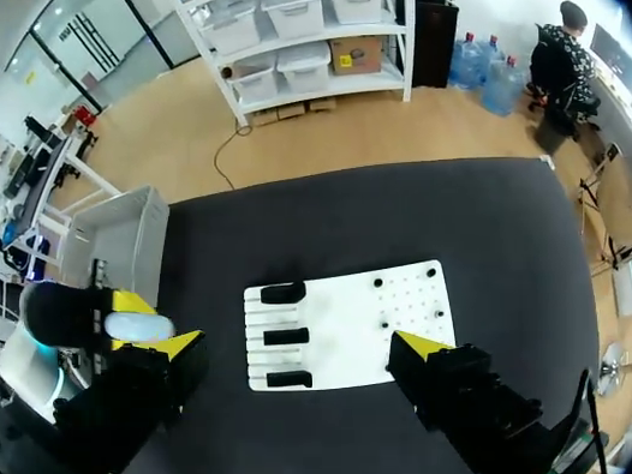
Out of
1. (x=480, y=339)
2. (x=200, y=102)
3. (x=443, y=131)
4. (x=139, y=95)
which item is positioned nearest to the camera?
(x=480, y=339)

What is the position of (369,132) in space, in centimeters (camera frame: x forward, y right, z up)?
(142.1, 32.4, 63.1)

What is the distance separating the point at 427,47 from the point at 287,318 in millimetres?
1763

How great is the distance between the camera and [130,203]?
44.2 cm

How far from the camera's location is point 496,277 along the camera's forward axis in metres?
0.32

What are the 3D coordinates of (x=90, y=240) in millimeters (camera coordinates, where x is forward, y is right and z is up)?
(486, -606, -2)

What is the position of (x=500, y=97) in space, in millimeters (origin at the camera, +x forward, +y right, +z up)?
(1197, 1267, 966)

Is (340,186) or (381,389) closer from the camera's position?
(381,389)

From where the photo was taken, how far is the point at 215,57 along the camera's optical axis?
112.3 centimetres

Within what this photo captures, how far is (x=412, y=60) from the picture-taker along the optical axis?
1.20 metres

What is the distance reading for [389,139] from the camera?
1378 mm

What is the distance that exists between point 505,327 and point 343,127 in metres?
1.44

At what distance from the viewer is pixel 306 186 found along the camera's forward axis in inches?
17.14

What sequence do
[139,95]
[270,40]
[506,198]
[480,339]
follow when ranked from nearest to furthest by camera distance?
1. [480,339]
2. [506,198]
3. [270,40]
4. [139,95]

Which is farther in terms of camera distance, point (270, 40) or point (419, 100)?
point (419, 100)

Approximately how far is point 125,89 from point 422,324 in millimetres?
4338

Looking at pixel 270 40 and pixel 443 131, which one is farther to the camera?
pixel 443 131

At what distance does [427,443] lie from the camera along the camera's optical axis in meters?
0.24

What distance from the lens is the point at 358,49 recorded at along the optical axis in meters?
1.24

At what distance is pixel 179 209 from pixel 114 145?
272.0cm

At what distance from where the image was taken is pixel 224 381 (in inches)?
12.80

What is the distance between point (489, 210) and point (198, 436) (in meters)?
0.62

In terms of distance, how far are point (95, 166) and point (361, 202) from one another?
125.07 inches
